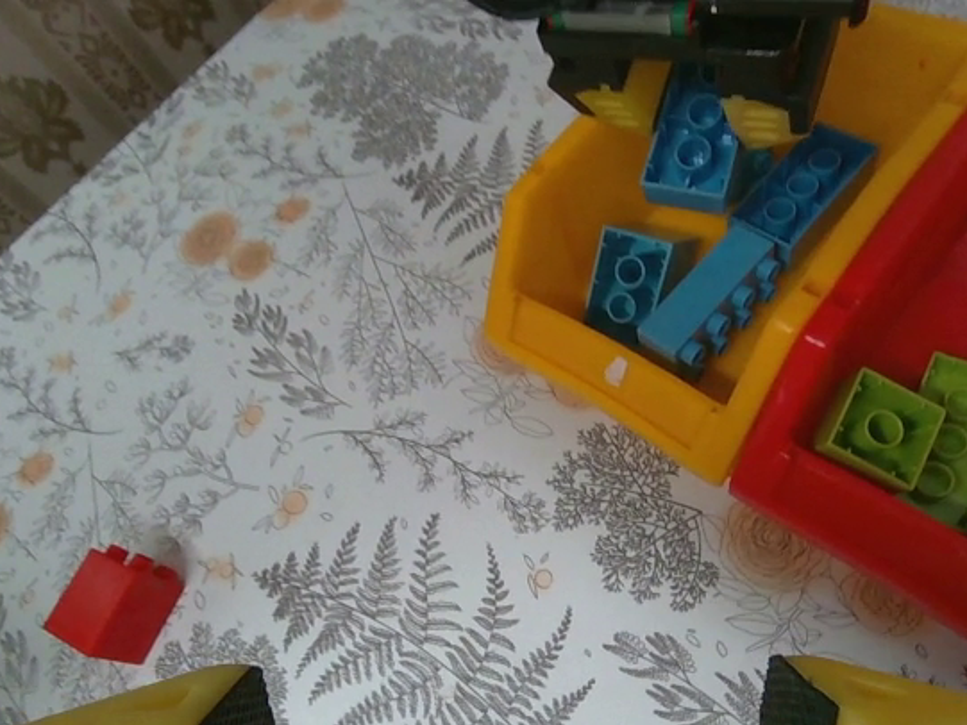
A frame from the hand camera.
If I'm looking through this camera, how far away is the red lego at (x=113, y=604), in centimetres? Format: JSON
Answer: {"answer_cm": 29}
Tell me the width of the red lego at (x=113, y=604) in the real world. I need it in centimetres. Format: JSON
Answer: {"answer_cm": 4}
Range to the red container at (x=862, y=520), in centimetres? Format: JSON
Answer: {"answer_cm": 22}
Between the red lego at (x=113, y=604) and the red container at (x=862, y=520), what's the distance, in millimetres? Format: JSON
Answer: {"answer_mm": 293}
